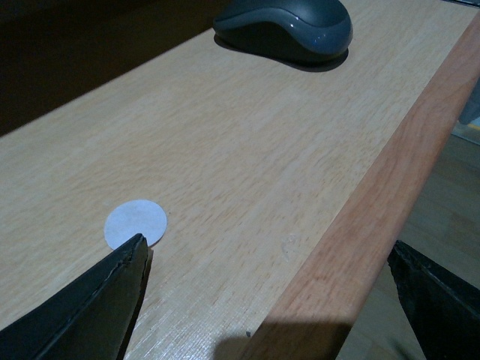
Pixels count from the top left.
The sideways correction needed to align the end effector with the white round sticker is 49 millimetres left.
Counting only the direction the gripper points, the white round sticker is ahead of the jaw tips by 16 millimetres.
